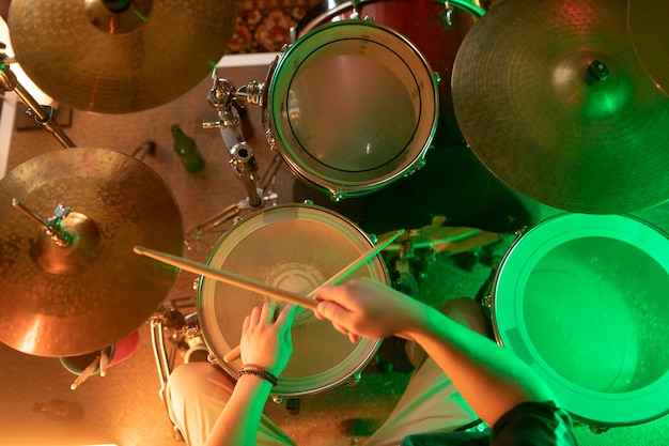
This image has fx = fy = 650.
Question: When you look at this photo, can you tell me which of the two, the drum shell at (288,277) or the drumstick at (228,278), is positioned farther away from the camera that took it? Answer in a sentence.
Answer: As for the drum shell at (288,277) and the drumstick at (228,278), the farther away is the drum shell.

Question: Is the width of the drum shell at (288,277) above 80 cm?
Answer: no

